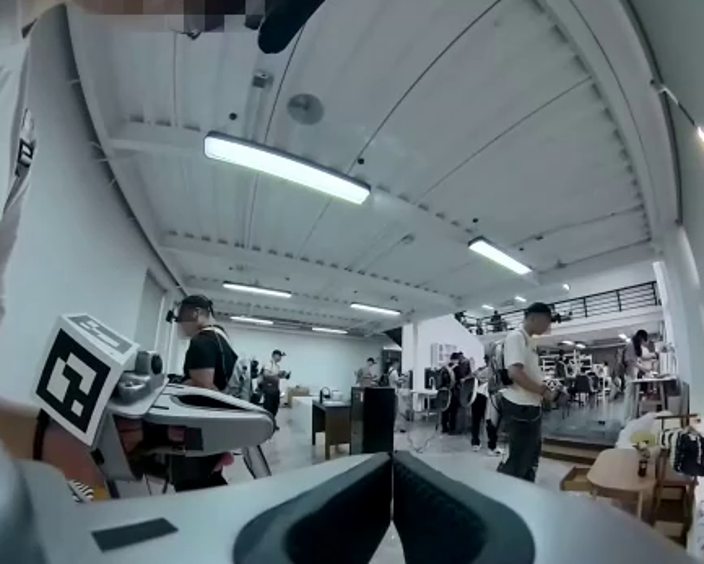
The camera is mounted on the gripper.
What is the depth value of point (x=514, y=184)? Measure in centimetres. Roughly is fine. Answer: Somewhere near 196 centimetres.
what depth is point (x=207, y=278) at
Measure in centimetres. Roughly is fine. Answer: Roughly 477 centimetres from the viewpoint.
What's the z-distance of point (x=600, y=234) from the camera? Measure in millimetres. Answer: Roughly 2215 millimetres from the viewpoint.
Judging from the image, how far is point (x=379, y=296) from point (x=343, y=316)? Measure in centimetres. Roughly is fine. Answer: About 89 centimetres, straight-line.
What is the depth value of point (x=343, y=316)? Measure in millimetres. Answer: 5338 millimetres.
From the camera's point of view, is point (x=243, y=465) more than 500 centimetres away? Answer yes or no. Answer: no
